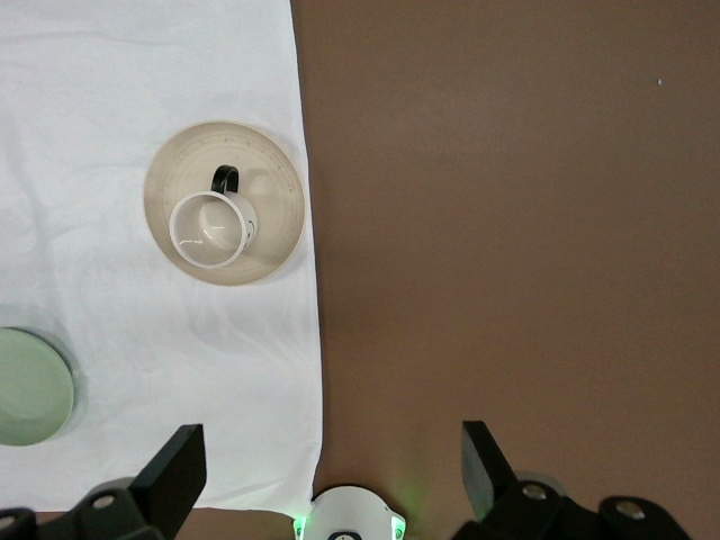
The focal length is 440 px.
the way the cup has to move sideways to be horizontally centred in the shot: right.
Shifting the cup seen at (214, 224) onto where the plate seen at (183, 165) is means going, along the camera's axes, 36 mm to the left, 79 mm up and 18 mm back.
